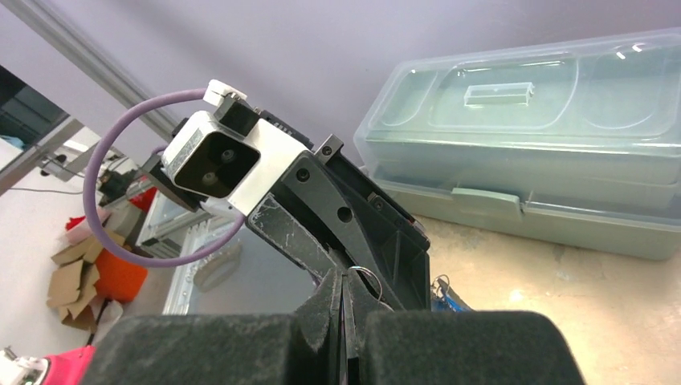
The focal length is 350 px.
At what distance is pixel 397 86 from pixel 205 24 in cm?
32.9

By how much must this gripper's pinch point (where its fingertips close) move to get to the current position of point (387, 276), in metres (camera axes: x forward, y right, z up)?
(0.027, 0.022, -0.013)

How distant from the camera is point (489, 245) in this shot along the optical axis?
56.1 centimetres

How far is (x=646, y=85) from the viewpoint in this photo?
1.148 feet

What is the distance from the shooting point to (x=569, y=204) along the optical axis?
1.378 feet

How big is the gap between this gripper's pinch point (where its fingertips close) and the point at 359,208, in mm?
63

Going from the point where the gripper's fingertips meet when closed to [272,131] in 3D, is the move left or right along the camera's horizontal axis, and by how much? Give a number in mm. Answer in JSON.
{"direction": "left", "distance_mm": 45}

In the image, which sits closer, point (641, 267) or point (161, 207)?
point (641, 267)

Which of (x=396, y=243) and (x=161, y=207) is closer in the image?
(x=396, y=243)

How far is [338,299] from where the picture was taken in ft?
0.315

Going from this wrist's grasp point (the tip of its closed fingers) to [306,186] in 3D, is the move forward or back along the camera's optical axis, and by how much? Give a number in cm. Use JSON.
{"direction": "forward", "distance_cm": 4.6}

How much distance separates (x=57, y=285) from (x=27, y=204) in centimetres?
67.9

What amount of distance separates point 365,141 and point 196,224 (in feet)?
2.257

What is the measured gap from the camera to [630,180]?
1.182 ft

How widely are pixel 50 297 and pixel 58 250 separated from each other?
0.381m

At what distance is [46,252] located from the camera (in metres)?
2.312

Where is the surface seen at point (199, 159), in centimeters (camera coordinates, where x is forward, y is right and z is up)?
(19.2, -8.1, 2.1)

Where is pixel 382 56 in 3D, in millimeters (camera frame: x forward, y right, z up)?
(619, 63, 251)

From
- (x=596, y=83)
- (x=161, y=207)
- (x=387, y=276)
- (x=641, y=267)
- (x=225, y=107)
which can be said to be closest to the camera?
(x=387, y=276)

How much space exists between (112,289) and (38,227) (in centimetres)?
67.9

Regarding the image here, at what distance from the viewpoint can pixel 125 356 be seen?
31mm

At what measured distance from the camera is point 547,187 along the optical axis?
16.66 inches

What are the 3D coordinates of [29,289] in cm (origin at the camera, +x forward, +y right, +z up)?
(214.5, -197.7, -57.7)

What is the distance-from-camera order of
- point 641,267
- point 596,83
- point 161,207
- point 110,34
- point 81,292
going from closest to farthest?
point 596,83 → point 641,267 → point 110,34 → point 161,207 → point 81,292

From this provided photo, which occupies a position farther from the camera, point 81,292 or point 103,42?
point 81,292

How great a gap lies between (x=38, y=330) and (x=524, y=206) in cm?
275.7

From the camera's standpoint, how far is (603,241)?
442 mm
